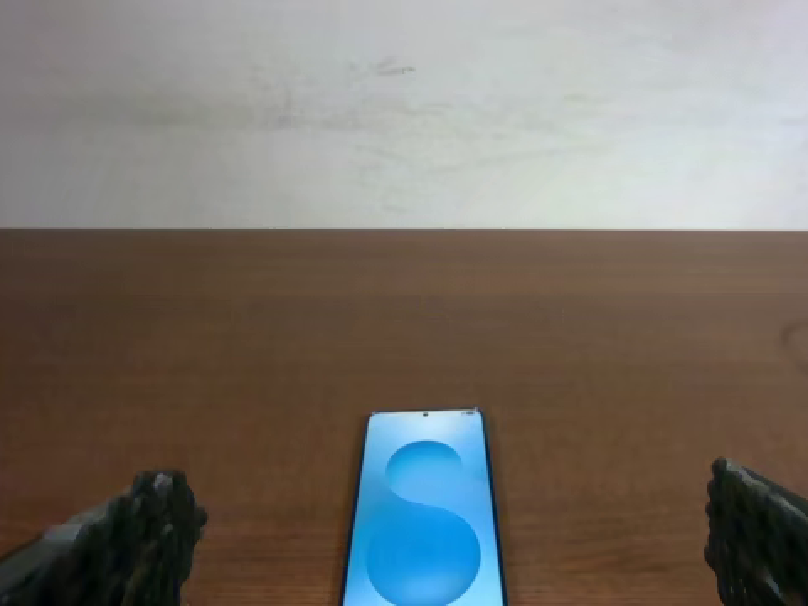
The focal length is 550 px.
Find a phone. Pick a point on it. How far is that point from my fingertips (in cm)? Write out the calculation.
Where the fingertips would meet: pixel (451, 497), depth ≈ 9.5 cm
Phone: pixel (425, 546), depth ≈ 26.6 cm
Forward = object depth - fingertip depth = 26.6 - 9.5 = 17.1 cm
Right of the fingertips ≈ -1.5 cm
Down from the fingertips ≈ 8.4 cm
Distance = sqrt(forward^2 + right^2 + down^2) = sqrt(17.1^2 + (-1.5)^2 + 8.4^2) = 19.1 cm
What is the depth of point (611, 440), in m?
0.34
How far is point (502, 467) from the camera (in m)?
0.32
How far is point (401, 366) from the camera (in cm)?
40.6
